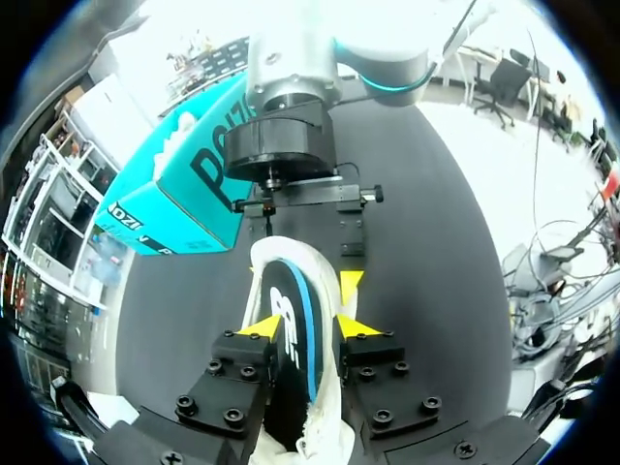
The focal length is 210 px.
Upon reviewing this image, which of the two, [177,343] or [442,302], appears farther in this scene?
[177,343]

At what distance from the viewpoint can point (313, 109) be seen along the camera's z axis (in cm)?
13.9

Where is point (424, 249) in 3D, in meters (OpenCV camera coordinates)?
(0.140, 0.014, 0.222)

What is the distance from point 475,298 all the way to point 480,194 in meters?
1.350

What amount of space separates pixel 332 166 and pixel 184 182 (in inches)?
6.59

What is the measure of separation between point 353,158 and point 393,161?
2.75 inches

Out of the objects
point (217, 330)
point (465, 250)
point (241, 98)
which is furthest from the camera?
point (241, 98)

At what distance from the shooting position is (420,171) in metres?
0.281

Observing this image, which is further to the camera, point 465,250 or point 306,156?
point 465,250

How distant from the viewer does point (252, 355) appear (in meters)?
0.071

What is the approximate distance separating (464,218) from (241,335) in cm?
29.3

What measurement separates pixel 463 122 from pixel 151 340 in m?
2.578

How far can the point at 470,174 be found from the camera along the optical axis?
1.120 metres

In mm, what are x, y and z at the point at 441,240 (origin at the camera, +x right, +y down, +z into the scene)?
(165, 4, 221)

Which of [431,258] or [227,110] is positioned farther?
[227,110]

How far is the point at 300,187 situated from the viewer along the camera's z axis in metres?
0.167

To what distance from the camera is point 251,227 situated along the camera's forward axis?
0.200 m

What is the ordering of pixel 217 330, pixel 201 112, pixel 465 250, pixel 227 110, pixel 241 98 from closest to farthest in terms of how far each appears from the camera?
pixel 465 250 < pixel 217 330 < pixel 227 110 < pixel 241 98 < pixel 201 112

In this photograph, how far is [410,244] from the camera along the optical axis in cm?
23.0

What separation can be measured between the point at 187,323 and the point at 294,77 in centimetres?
33.2

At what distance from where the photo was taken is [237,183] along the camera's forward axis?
304 millimetres

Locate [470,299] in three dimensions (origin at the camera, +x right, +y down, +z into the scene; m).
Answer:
(0.186, 0.072, 0.176)

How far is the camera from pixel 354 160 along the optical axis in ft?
1.060
